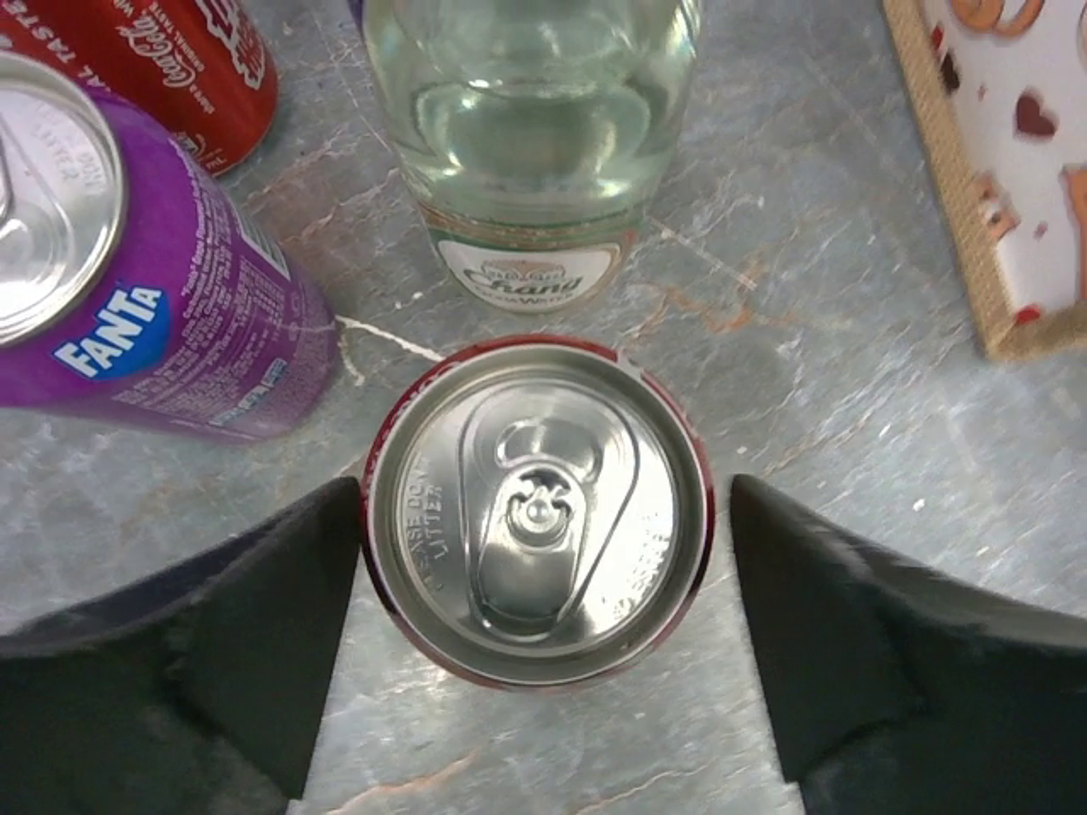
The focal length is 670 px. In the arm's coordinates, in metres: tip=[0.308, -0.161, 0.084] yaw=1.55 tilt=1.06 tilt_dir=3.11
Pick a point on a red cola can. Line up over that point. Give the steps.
Red cola can: at (191, 60)
Going straight down, the gripper lands at: (543, 491)
Offset right in the image ~ -0.095 m
Offset up in the image ~ 0.118 m
Image right, in the arm's axes = (cos(yaw), sin(yaw)) = (cos(1.55), sin(1.55)) = (0.021, 1.000)
Image up, in the arm's axes = (-sin(yaw), cos(yaw)) = (-1.000, 0.021)
Move = offset right * image right + offset up * image up = -0.095 * (0.021, 1.000) + 0.118 * (-1.000, 0.021) = (-0.120, -0.093) m
Target = tip + move = (0.308, -0.161) + (-0.120, -0.093) = (0.188, -0.254) m
Distance to move = sqrt((-0.120)**2 + (-0.093)**2) = 0.152 m
Lined up already (within 0.02 m)? 0.152 >= 0.02, so no
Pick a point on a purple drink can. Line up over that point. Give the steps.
Purple drink can: at (157, 313)
Going straight down, the gripper lands at: (543, 491)
Offset right in the image ~ -0.072 m
Offset up in the image ~ 0.032 m
Image right, in the arm's axes = (cos(yaw), sin(yaw)) = (cos(1.55), sin(1.55)) = (0.021, 1.000)
Image up, in the arm's axes = (-sin(yaw), cos(yaw)) = (-1.000, 0.021)
Move = offset right * image right + offset up * image up = -0.072 * (0.021, 1.000) + 0.032 * (-1.000, 0.021) = (-0.034, -0.071) m
Target = tip + move = (0.308, -0.161) + (-0.034, -0.071) = (0.274, -0.232) m
Distance to move = sqrt((-0.034)**2 + (-0.071)**2) = 0.079 m
Lined up already (within 0.02 m)? 0.079 >= 0.02, so no
